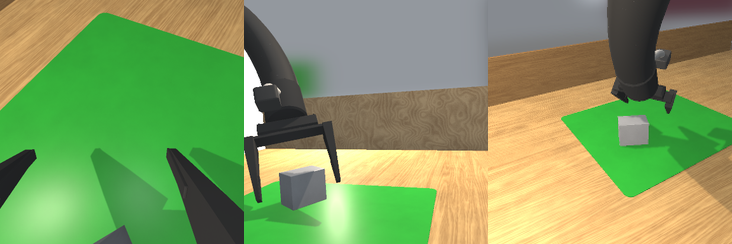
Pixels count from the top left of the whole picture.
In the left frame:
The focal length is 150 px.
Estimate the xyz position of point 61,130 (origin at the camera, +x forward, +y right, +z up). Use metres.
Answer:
(0.189, -0.074, -0.009)

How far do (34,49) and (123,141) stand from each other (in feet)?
0.736

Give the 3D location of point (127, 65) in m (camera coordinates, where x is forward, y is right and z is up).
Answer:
(0.212, 0.008, 0.080)

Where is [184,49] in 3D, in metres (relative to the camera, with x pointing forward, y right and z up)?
(0.208, 0.088, 0.102)

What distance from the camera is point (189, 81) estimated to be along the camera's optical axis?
7.40 inches

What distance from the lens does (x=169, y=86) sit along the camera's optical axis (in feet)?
0.623

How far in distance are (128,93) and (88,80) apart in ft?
0.209

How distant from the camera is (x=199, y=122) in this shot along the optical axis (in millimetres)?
167

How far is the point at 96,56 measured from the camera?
0.746 ft

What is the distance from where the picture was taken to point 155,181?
0.153 metres

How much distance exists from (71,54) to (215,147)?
23.4 centimetres

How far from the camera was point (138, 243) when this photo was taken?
13.7cm

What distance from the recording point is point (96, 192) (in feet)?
0.516

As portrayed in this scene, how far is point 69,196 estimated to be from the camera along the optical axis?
160 mm

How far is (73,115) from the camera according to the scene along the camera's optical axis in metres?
0.194
